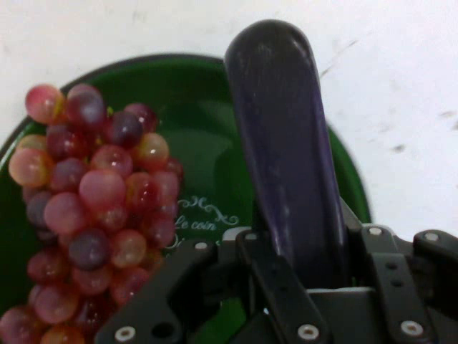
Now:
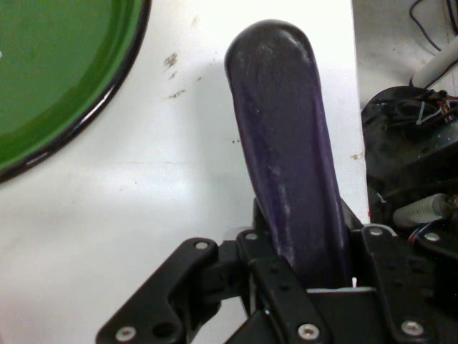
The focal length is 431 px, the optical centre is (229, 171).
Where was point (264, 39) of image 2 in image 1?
moved
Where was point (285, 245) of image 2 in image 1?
moved
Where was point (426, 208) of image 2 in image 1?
out of view
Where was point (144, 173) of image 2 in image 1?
out of view
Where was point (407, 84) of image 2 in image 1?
out of view
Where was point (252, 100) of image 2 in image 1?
moved
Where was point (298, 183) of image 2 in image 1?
moved
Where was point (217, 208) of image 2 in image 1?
out of view
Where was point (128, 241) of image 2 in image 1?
out of view
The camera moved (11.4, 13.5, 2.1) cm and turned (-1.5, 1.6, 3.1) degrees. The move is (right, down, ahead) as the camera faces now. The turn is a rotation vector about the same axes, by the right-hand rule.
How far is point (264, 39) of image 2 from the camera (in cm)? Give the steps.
Match in image 1: it moved, so can't triangulate
Estimated depth ≈ 16.9 cm
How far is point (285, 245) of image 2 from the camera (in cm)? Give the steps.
Match in image 1: it moved, so can't triangulate
Estimated depth ≈ 15.8 cm
